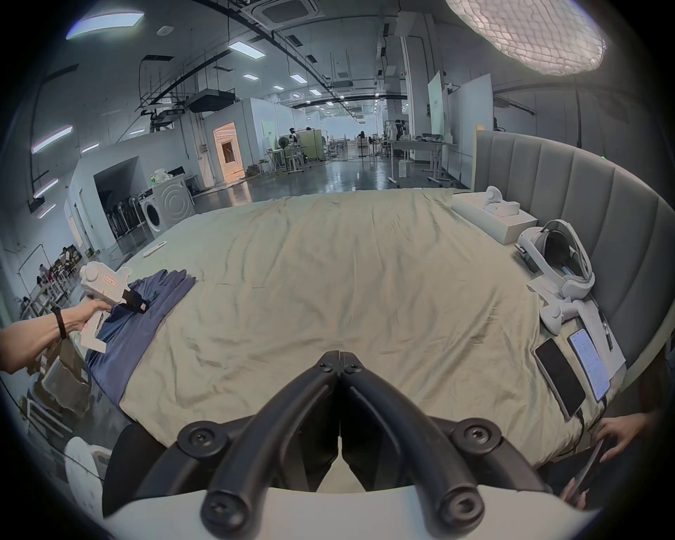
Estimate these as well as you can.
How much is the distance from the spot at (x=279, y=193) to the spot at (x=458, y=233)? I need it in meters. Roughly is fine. 3.60 meters
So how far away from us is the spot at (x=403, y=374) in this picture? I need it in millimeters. 243 millimeters
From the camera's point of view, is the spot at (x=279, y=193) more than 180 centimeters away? yes
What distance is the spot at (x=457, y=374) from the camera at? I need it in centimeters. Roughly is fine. 23 centimeters
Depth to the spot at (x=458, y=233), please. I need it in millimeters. 529 millimeters
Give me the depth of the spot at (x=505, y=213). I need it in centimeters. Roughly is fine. 49 centimeters
